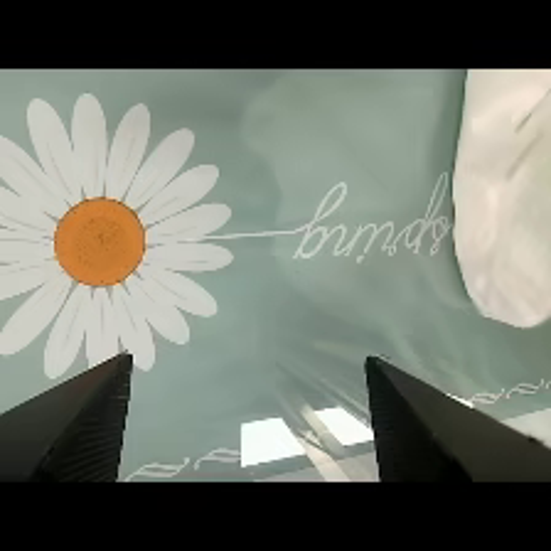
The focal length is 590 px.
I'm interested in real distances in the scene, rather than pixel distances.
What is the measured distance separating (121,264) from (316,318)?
10.6 cm

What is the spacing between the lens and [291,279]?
0.976 ft

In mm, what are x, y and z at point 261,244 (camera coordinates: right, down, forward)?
(3, -20, 287)

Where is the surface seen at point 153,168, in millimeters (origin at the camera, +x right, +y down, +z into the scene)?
(-45, -51, 257)

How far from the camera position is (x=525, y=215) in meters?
0.356

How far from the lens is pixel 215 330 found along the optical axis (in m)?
0.285

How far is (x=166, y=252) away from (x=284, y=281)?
63mm

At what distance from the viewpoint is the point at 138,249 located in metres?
0.261

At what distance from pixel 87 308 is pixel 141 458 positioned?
0.079 meters

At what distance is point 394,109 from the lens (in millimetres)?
303

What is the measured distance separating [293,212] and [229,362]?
0.080 m

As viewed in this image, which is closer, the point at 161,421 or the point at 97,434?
the point at 97,434

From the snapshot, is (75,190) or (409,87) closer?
(75,190)

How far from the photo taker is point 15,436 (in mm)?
81

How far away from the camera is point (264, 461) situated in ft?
1.029

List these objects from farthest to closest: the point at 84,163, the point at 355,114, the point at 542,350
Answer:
1. the point at 542,350
2. the point at 355,114
3. the point at 84,163

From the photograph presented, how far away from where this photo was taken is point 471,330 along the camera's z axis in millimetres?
357

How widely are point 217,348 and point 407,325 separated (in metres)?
0.115

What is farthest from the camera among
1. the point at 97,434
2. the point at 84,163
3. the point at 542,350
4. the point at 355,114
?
the point at 542,350

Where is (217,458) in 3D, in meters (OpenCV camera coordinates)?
(-0.020, 0.089, 0.301)

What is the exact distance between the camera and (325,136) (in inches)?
11.39

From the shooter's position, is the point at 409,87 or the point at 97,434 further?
the point at 409,87

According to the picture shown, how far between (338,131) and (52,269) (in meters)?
0.150
